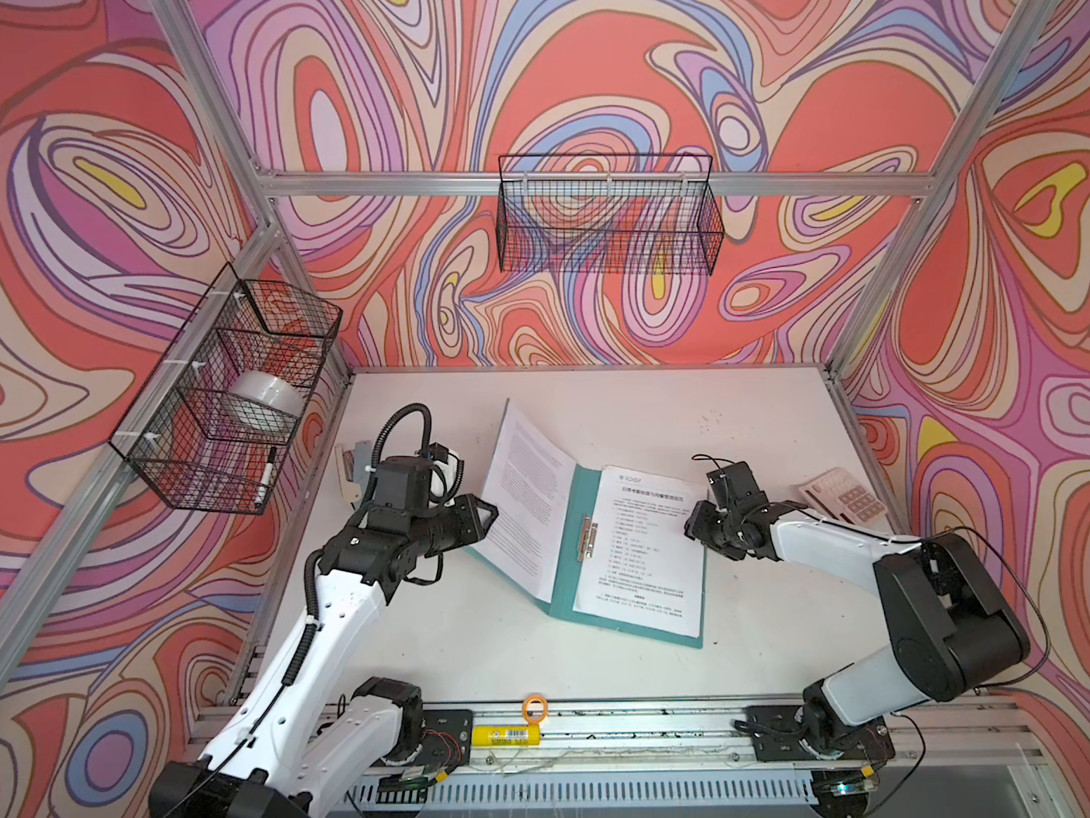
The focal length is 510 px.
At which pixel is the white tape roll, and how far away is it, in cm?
(277, 392), 77.2 cm
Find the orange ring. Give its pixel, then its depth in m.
(531, 698), 0.771 m
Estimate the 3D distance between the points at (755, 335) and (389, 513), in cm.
96.2
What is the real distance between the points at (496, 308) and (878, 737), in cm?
102.0
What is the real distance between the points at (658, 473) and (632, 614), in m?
0.294
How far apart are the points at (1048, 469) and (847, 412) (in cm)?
51.0
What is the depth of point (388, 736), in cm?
61.8
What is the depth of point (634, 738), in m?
0.758
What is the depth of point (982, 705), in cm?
78.9
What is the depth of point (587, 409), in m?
1.264
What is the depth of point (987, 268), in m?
0.830
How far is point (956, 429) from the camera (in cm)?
88.7
